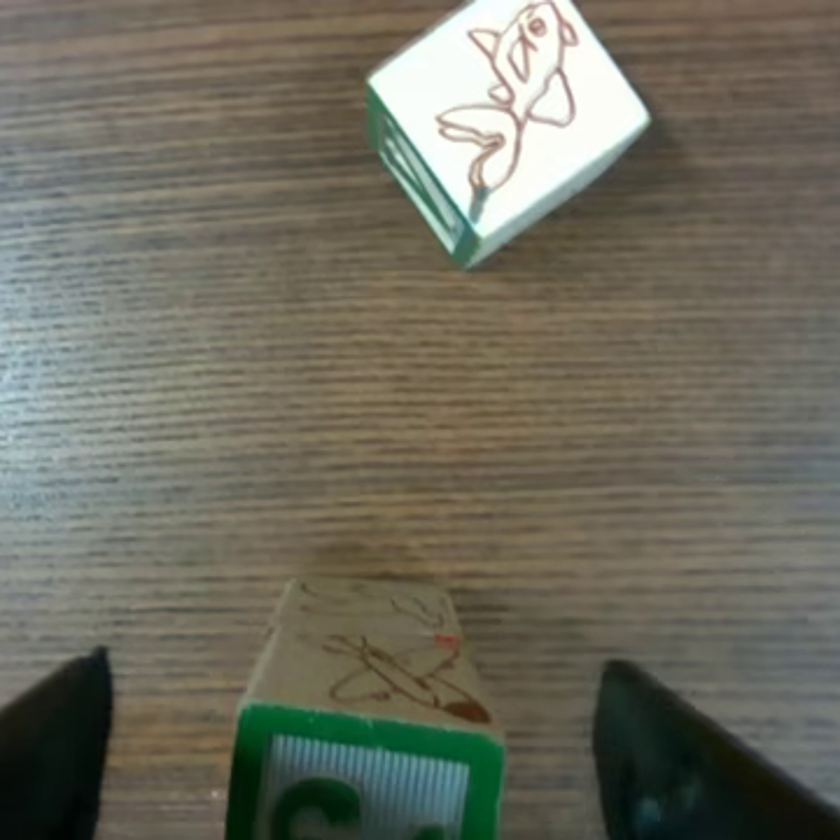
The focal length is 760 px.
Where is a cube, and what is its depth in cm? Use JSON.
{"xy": [367, 761], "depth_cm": 8.4}
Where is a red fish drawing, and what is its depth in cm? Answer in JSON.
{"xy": [528, 47], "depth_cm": 10.9}
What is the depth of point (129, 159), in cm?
14.4
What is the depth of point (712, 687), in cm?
14.1
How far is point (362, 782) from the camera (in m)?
0.084
